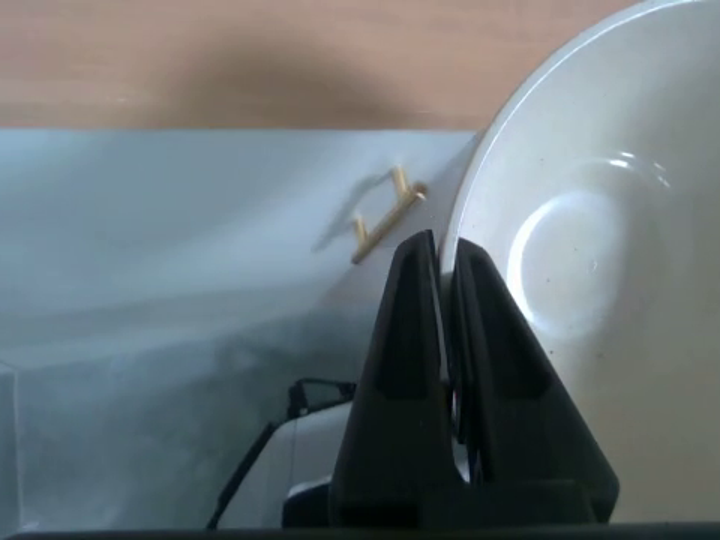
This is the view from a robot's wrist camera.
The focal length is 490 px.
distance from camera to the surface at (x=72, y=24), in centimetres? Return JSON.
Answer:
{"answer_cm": 18.7}
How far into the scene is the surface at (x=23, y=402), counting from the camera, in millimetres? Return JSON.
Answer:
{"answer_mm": 814}
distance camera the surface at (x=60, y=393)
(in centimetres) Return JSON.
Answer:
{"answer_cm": 83.4}
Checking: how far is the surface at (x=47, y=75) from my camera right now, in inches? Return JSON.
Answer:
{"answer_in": 7.0}
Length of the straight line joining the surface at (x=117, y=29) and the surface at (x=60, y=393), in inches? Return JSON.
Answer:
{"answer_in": 31.9}
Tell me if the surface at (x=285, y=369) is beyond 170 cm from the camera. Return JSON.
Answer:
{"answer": false}
